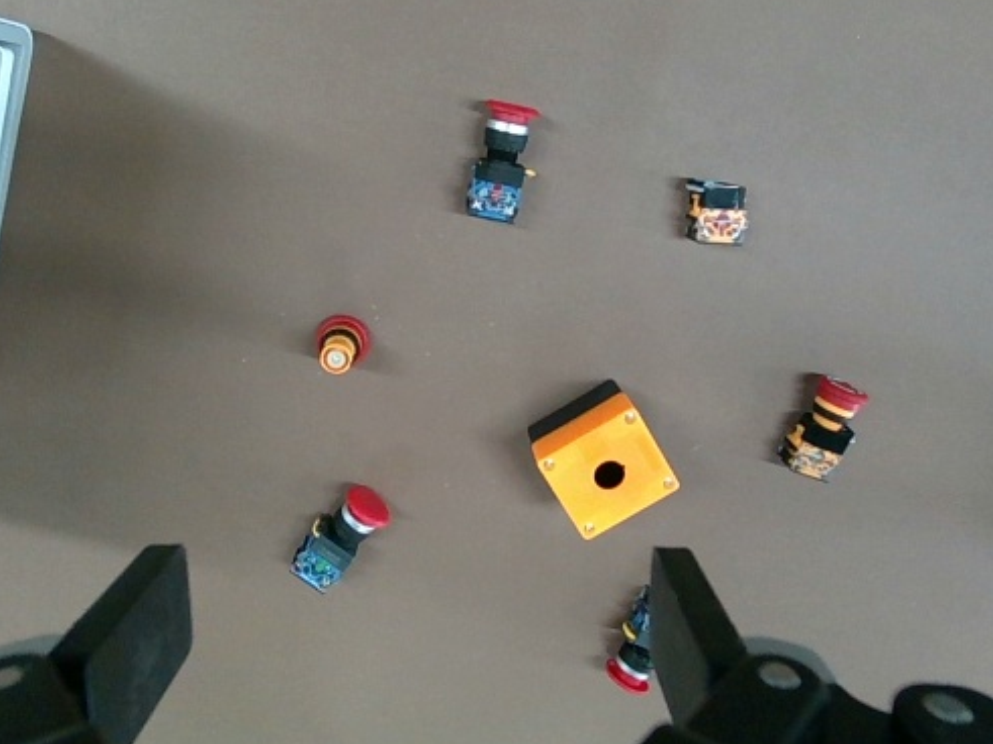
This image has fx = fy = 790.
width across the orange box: 0.08 m
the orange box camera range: 0.54 m
